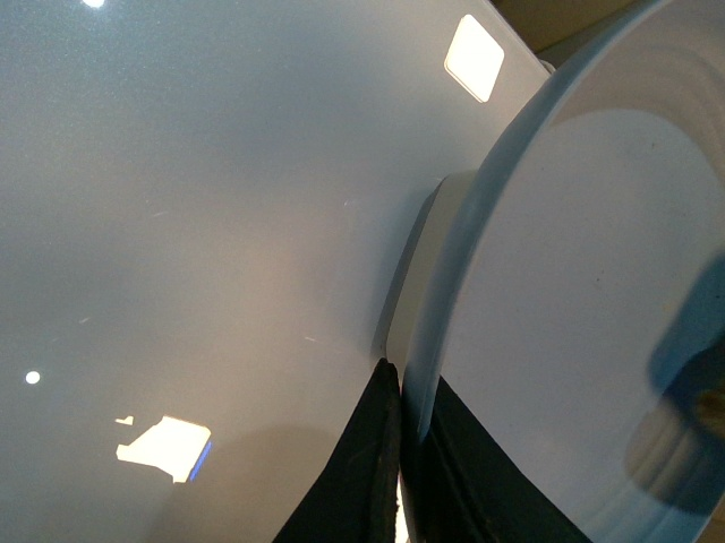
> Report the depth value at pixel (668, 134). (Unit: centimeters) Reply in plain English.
In camera coordinates, pixel (668, 134) has a depth of 14.4 cm.
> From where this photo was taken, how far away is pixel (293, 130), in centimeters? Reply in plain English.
Pixel (293, 130) is at a depth of 43.5 cm.
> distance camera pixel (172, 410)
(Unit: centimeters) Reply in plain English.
Pixel (172, 410) appears at a camera distance of 37.9 cm.
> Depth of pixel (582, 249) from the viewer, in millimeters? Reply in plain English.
Pixel (582, 249) lies at roughly 137 mm from the camera.
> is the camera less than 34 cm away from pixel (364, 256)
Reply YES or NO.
NO
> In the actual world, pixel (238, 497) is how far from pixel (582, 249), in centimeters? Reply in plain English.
The distance of pixel (238, 497) from pixel (582, 249) is about 38.8 cm.
